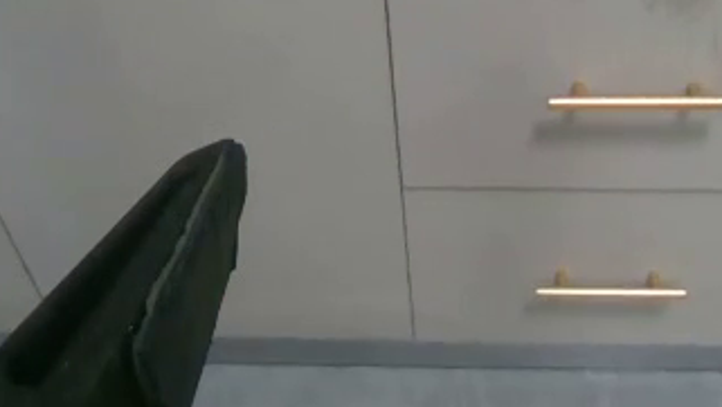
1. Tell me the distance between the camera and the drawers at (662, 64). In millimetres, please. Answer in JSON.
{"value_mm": 562}
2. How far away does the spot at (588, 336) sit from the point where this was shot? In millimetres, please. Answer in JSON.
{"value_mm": 804}
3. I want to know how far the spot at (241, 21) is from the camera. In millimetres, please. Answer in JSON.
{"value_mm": 592}
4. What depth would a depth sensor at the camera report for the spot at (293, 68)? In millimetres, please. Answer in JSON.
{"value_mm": 613}
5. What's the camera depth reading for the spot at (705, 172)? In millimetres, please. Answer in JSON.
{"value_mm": 625}
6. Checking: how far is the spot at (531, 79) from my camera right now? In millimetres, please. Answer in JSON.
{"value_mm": 587}
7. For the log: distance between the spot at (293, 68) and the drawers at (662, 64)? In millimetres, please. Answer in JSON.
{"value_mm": 300}
